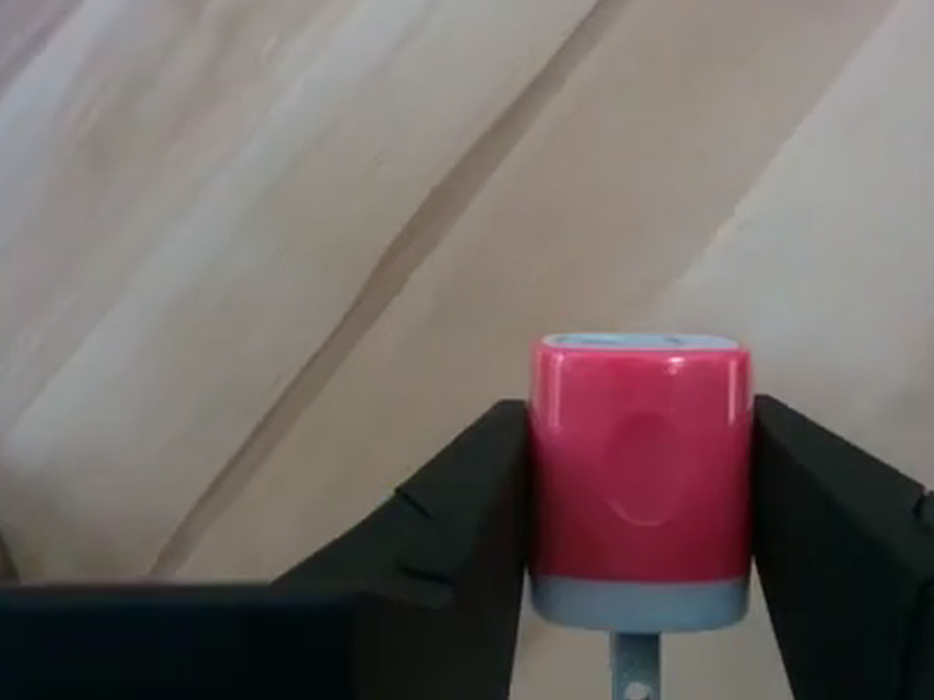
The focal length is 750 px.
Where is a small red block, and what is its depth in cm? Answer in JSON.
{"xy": [640, 478], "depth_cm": 8.7}
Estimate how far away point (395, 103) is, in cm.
15.3
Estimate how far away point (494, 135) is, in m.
0.154
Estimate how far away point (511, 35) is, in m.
0.155
